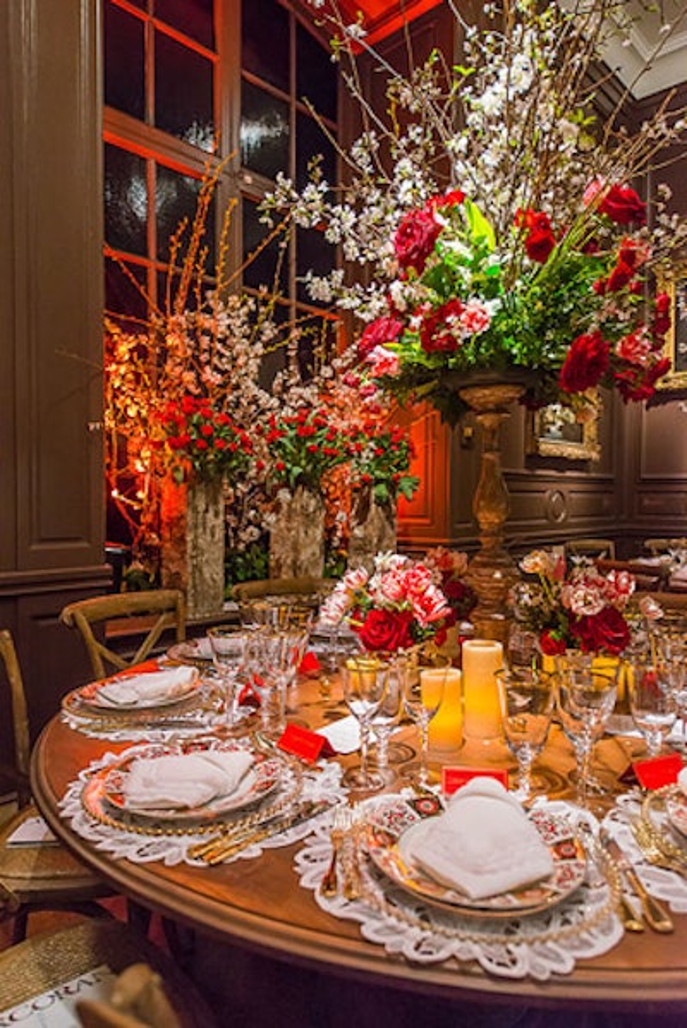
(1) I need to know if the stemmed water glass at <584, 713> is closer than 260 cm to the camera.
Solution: Yes
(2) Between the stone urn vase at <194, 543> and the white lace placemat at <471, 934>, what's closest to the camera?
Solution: white lace placemat
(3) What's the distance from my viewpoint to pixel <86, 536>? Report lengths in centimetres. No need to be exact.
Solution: 311
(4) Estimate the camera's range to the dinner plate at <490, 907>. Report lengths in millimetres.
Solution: 1031
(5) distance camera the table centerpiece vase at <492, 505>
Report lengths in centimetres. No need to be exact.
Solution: 204
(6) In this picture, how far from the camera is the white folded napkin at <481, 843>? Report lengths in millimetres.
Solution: 1101
